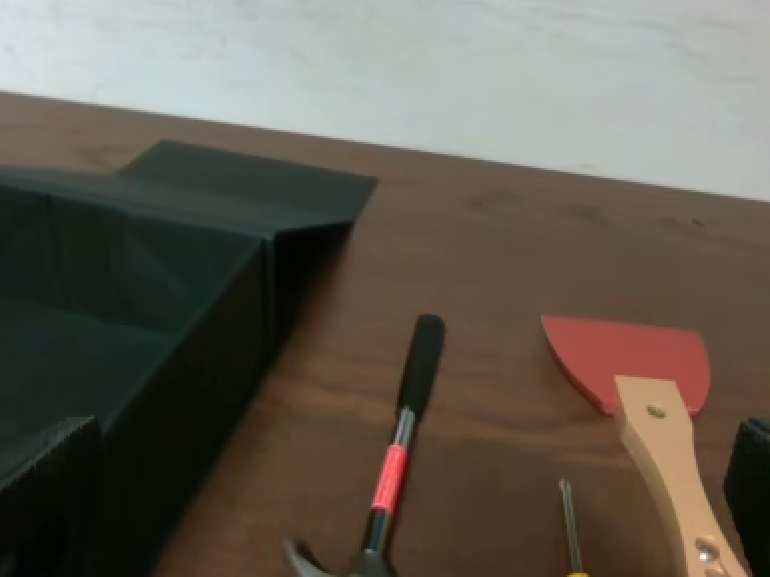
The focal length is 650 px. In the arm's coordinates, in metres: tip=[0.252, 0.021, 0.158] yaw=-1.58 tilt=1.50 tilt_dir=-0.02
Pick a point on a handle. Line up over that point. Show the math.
Handle: at (430, 327)
Spot straight below the gripper: below the image
Error right in the image ≈ 0.021 m
Error up in the image ≈ 0.248 m
Image right, in the arm's axes = (cos(yaw), sin(yaw)) = (cos(-1.58), sin(-1.58)) = (-0.009, -1.000)
Image up, in the arm's axes = (-sin(yaw), cos(yaw)) = (1.000, -0.009)
Move = error right × image right + error up × image up = 0.021 × (-0.009, -1.000) + 0.248 × (1.000, -0.009) = (0.248, -0.023) m
New position = tip + move = (0.252, 0.021) + (0.248, -0.023) = (0.500, -0.002) m
Distance to move = √(0.248² + (-0.023)²) = 0.249 m
Lined up already (within 0.02 m)? 0.249 ≥ 0.02, so no
